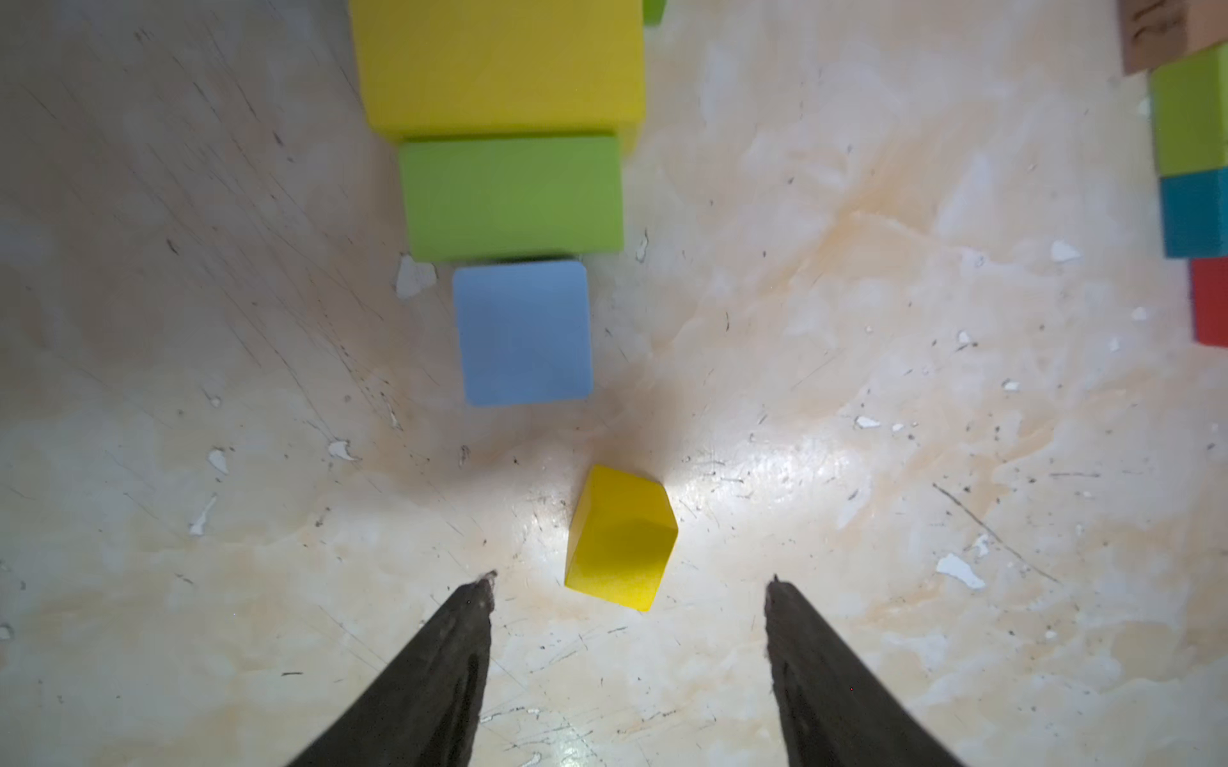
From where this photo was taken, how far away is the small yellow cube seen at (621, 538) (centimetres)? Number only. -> 11.4
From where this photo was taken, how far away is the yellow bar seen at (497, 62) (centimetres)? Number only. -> 8.8
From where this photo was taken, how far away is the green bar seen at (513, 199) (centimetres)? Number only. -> 9.8
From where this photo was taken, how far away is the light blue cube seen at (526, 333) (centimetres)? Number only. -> 10.0
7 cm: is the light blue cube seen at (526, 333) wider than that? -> no
